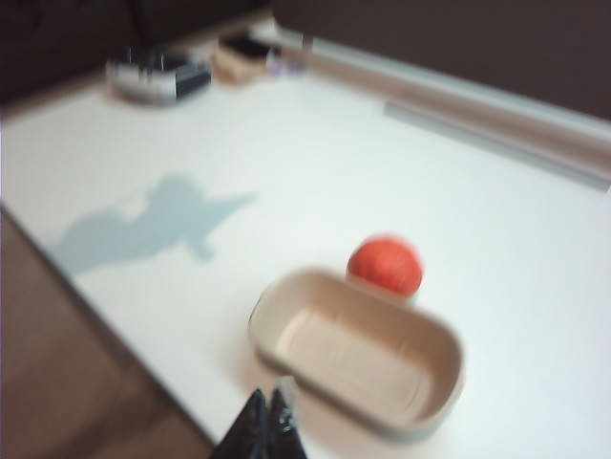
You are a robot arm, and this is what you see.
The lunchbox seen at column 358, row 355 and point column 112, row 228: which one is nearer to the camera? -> lunchbox seen at column 358, row 355
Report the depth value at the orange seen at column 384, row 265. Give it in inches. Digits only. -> 16.5
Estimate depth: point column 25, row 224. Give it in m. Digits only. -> 0.598
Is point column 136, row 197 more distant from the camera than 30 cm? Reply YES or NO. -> YES.
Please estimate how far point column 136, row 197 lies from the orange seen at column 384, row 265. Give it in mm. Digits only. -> 393
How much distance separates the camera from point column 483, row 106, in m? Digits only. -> 0.776
